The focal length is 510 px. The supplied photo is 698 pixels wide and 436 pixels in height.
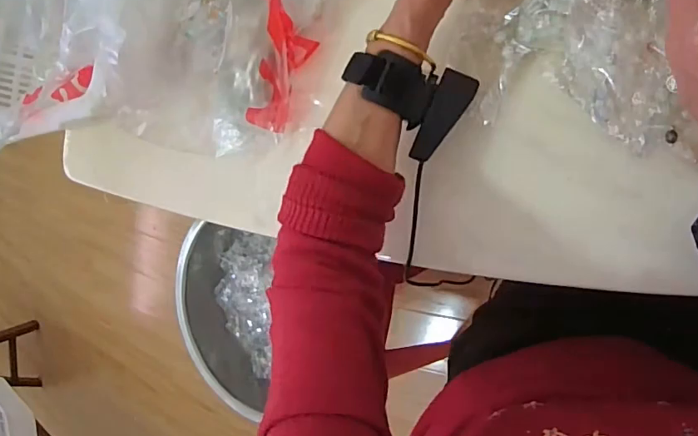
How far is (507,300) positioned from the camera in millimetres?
597

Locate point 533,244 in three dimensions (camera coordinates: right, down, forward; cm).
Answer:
(13.4, 2.3, 35.9)

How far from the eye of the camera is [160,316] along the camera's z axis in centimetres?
183.3

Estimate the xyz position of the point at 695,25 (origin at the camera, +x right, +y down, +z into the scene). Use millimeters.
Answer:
(196, -103, 226)

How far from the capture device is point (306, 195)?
328 mm

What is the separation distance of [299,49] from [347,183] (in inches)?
7.56

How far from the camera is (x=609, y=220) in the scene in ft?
1.07

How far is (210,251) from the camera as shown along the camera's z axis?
88.9 centimetres

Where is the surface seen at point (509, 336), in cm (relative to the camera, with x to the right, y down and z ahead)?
(18.1, 14.4, 57.0)

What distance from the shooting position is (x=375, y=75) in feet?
1.05

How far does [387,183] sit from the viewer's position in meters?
0.34

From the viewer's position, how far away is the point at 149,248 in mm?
1853

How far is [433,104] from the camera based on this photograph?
0.35 metres
